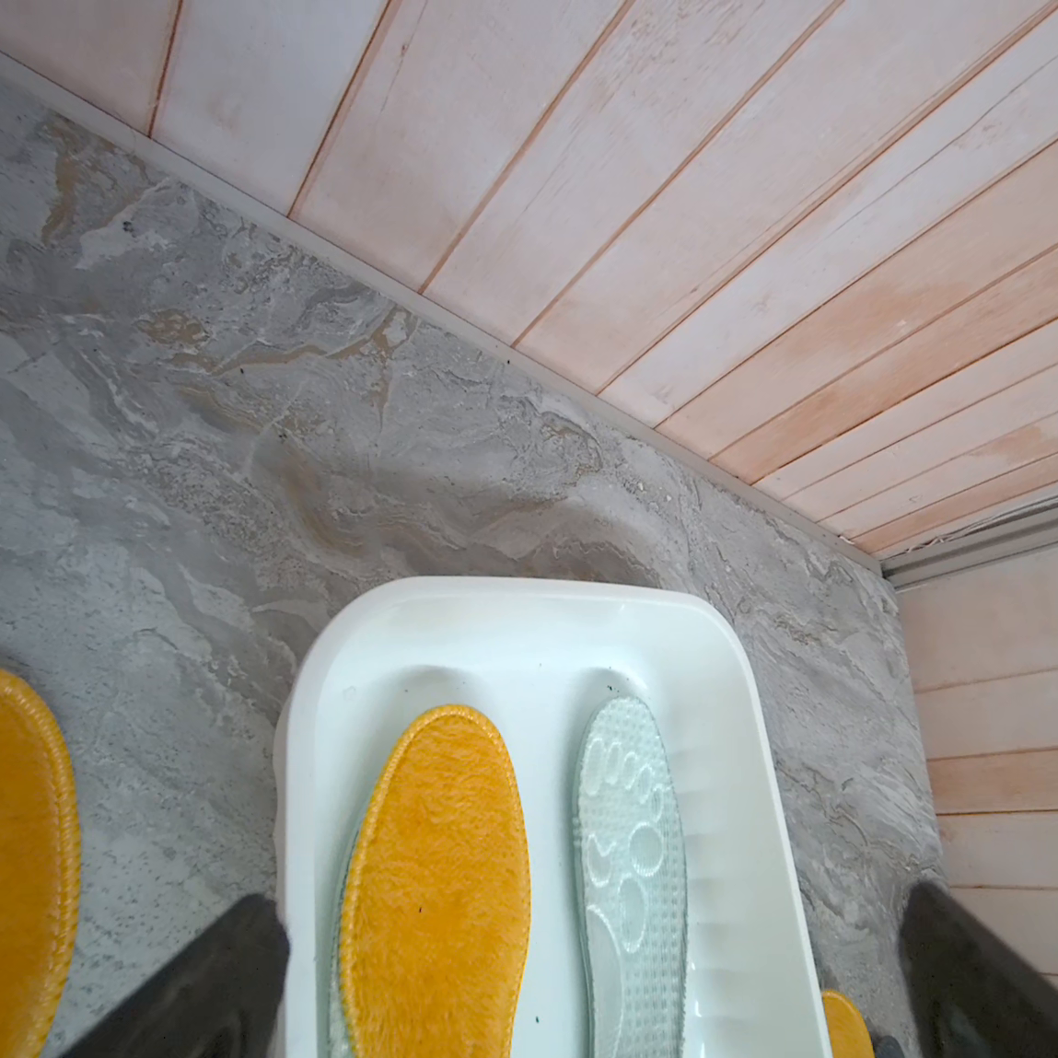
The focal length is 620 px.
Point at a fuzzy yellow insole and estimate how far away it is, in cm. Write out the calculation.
Position in the image: (435, 914)
Opposite edges: (342, 905), (529, 905)
Span in pixels = 529 - 342 = 187 px
Actual span ≈ 7.5 cm
Depth = focal length * actual span / span in pixels = 620 * 7.5 / 187 = 24.9 cm
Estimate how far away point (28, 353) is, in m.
0.223
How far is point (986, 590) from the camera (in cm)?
66.8
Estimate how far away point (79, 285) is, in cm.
23.9
